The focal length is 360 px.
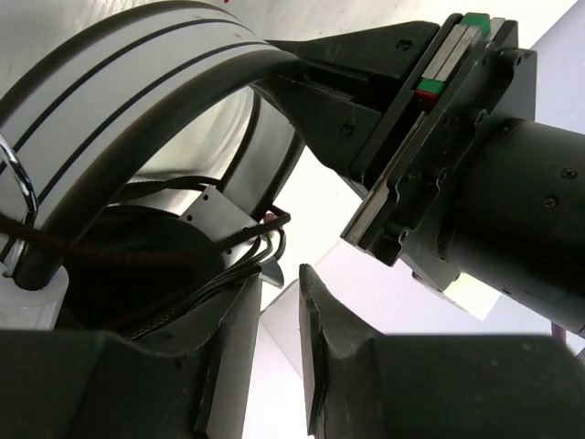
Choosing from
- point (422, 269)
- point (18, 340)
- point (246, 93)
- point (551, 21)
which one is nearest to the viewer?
point (18, 340)

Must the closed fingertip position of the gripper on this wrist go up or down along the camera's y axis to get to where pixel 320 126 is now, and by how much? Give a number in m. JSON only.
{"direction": "up", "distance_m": 0.049}

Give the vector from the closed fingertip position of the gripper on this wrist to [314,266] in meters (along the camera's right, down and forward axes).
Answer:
(0.053, 0.071, 0.603)

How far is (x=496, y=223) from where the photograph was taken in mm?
107

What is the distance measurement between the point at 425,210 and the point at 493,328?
1.928 ft

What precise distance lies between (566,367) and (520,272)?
0.283ft

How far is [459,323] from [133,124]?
65.5cm

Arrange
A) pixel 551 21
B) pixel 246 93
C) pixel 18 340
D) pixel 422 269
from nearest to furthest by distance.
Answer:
pixel 18 340, pixel 422 269, pixel 246 93, pixel 551 21

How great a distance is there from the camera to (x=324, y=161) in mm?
114

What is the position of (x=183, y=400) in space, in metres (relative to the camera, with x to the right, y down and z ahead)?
(-0.020, 0.031, 0.064)

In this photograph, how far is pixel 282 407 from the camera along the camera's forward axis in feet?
2.431

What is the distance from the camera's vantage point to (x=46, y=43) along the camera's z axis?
11.5 cm

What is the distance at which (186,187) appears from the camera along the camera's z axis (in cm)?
21.6

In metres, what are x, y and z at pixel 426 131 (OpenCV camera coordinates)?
(0.037, -0.026, 0.099)

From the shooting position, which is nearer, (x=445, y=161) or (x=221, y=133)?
(x=445, y=161)

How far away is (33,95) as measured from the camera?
83 mm

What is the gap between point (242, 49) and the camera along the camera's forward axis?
10.0cm

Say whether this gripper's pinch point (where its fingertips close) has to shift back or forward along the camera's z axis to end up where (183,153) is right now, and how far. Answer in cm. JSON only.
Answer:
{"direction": "forward", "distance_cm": 5.3}

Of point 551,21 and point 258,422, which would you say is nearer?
point 551,21

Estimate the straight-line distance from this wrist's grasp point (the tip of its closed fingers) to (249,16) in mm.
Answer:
111

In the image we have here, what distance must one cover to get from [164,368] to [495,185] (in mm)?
102

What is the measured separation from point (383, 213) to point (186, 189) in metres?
0.149

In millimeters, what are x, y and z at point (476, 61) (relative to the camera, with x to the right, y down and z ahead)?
(51, -46, 99)

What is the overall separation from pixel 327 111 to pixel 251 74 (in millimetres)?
31

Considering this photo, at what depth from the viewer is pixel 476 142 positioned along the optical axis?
109 millimetres

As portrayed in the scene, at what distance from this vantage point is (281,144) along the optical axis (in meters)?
0.192

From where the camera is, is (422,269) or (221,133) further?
(221,133)
